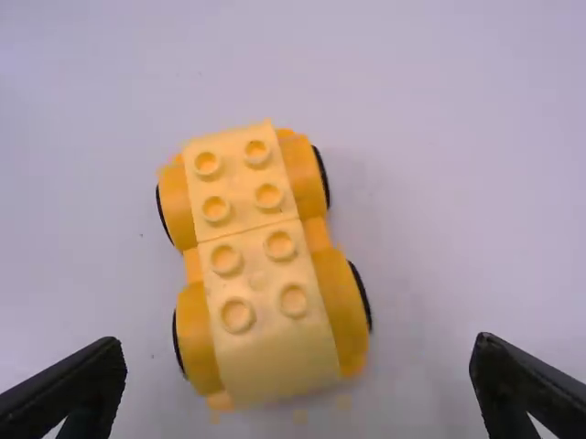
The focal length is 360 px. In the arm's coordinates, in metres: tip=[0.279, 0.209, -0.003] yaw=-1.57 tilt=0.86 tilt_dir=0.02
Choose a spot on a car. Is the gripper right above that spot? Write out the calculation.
Car: at (265, 302)
Where the gripper would land: (296, 355)
Offset right in the image ≈ -0.008 m
Offset up in the image ≈ 0.014 m
Image right, in the arm's axes = (cos(yaw), sin(yaw)) = (cos(-1.57), sin(-1.57)) = (0.001, -1.000)
Image up, in the arm's axes = (-sin(yaw), cos(yaw)) = (1.000, 0.001)
Move = offset right * image right + offset up * image up = -0.008 * (0.001, -1.000) + 0.014 * (1.000, 0.001) = (0.014, 0.008) m
Goal = tip + move = (0.279, 0.209) + (0.014, 0.008) = (0.293, 0.217) m
Length of the move = sqrt(0.014^2 + 0.008^2) = 0.016 m
Lined up (within 0.02 m)? 0.016 < 0.02, so yes
